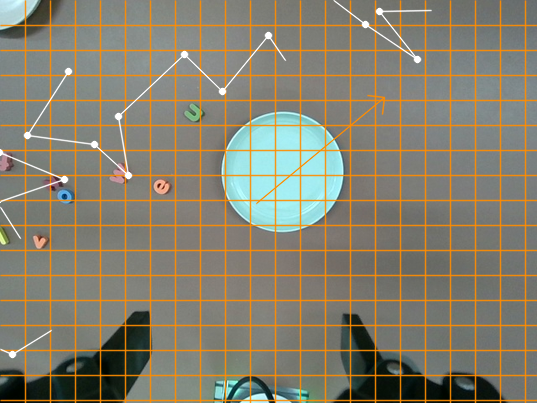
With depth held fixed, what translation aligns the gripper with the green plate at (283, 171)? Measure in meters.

Right 0.036 m and up 0.067 m.

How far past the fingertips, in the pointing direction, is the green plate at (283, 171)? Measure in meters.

0.393 m.

